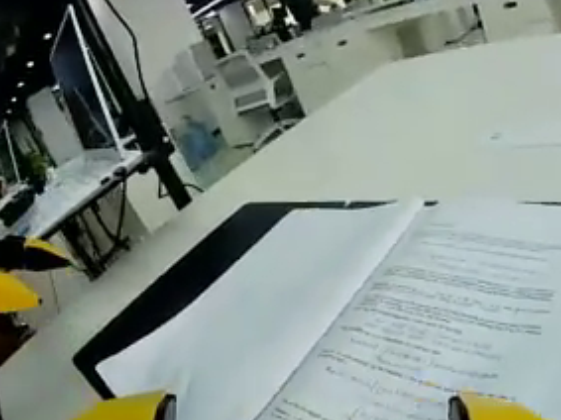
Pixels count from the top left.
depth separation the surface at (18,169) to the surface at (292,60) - 65.3 inches.
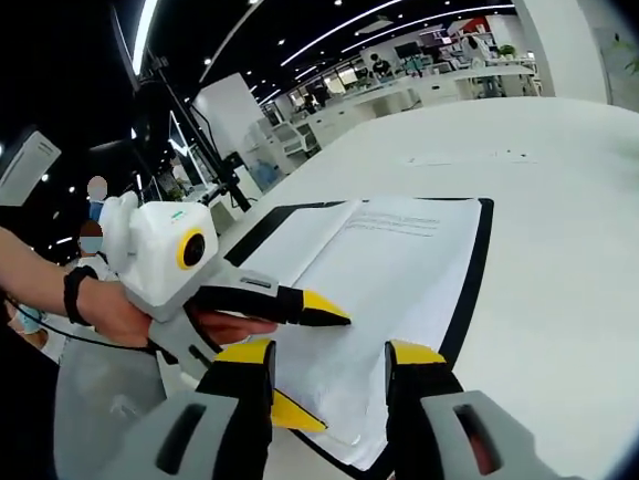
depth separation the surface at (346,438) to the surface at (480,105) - 17.3 inches.
